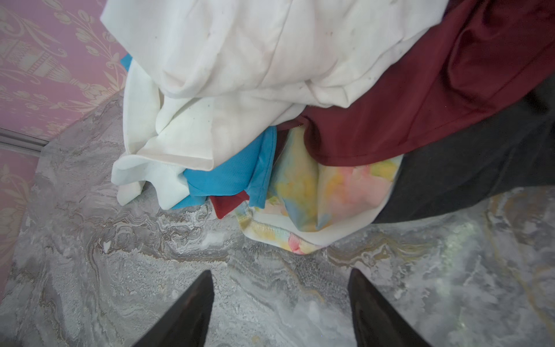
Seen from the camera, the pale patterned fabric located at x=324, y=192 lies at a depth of 14.1 cm.
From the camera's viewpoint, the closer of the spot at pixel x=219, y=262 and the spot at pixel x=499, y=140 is the spot at pixel x=499, y=140.
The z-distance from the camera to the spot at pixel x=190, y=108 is 17.2 cm.
